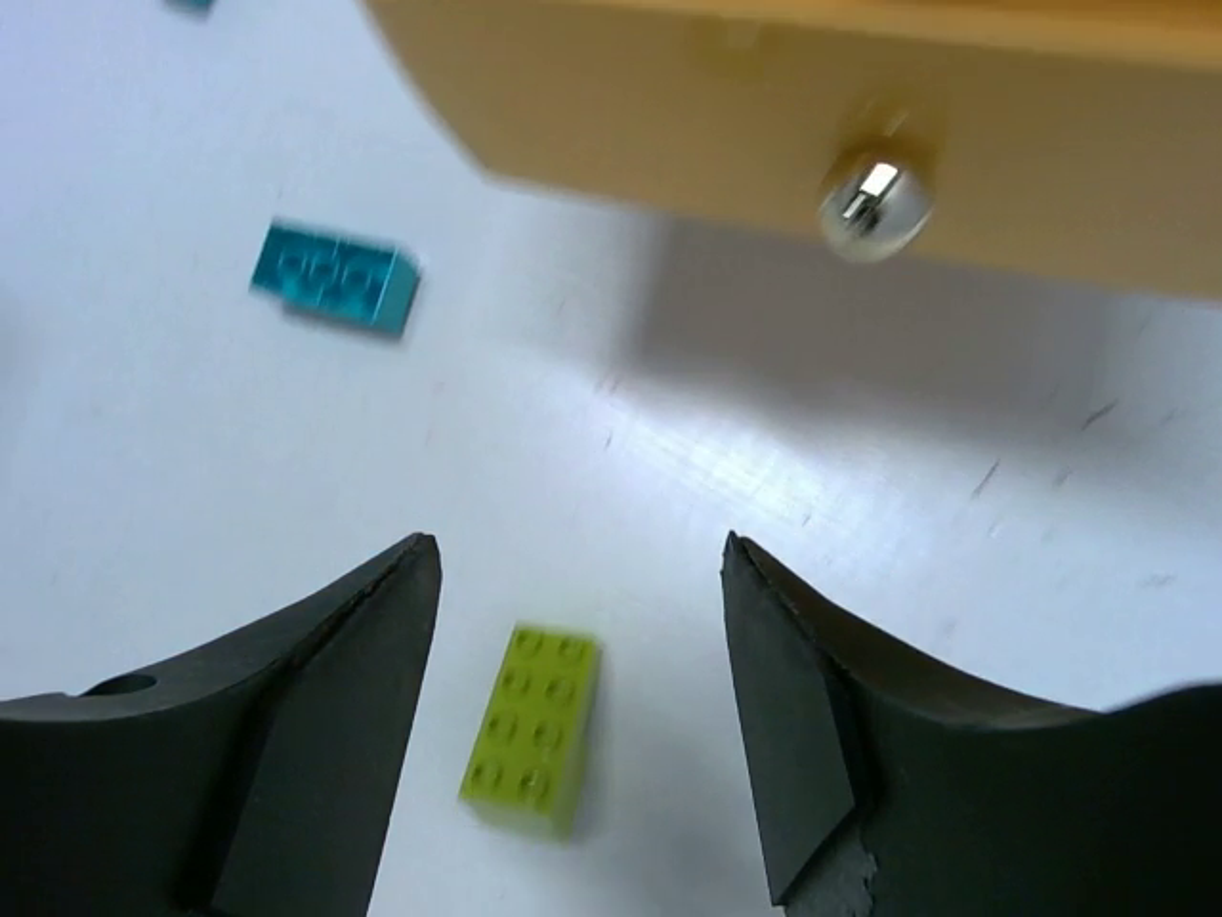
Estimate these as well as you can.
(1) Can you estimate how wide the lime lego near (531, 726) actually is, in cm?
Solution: The breadth of the lime lego near (531, 726) is about 4 centimeters.
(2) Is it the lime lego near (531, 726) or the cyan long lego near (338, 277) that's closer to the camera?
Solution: Of the lime lego near (531, 726) and the cyan long lego near (338, 277), nearest the camera position is the lime lego.
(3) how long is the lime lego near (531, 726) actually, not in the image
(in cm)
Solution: The real-world length of the lime lego near (531, 726) comes to approximately 7 centimeters.
